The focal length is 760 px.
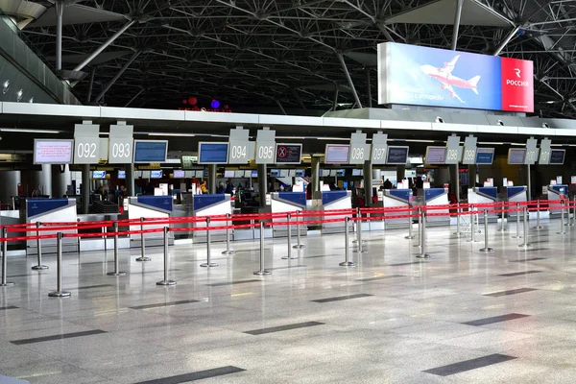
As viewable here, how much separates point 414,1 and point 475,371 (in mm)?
38454

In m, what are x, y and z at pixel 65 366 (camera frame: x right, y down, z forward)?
(-2.03, 1.59, 6.88)

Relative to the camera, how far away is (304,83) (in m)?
76.2

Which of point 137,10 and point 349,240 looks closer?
point 349,240

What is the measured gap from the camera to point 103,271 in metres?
15.4

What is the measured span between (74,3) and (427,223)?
61.3 feet

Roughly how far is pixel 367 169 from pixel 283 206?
5.58m

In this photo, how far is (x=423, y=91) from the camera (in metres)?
30.4

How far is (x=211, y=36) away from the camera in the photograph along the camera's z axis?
5212 centimetres

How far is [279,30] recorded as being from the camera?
2019 inches

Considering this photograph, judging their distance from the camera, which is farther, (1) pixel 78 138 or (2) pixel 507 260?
(1) pixel 78 138

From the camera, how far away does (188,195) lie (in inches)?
947

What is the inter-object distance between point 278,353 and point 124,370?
4.85 ft

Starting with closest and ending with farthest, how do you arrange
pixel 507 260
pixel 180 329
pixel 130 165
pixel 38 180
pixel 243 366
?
pixel 243 366
pixel 180 329
pixel 507 260
pixel 130 165
pixel 38 180

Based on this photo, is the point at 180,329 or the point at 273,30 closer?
the point at 180,329

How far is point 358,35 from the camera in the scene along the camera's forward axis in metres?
51.3

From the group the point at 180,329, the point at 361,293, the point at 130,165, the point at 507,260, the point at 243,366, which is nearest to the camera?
the point at 243,366

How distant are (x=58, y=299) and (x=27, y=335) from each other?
9.99 ft

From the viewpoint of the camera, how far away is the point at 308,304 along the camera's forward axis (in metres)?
10.4

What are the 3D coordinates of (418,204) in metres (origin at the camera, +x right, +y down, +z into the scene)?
(5.14, 0.47, 29.86)

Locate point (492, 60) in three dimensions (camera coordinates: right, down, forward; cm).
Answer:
(911, -589, 3372)

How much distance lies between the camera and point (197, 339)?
26.4ft

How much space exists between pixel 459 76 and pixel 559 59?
31.4m
